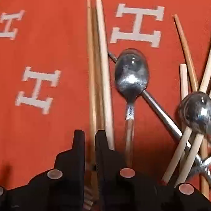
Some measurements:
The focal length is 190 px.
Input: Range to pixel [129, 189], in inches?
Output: 3in
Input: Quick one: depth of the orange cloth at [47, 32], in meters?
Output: 0.19m
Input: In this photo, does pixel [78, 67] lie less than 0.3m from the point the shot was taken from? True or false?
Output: True
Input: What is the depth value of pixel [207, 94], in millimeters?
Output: 125mm
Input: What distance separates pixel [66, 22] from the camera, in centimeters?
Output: 19cm
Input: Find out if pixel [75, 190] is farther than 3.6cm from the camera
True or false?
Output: True
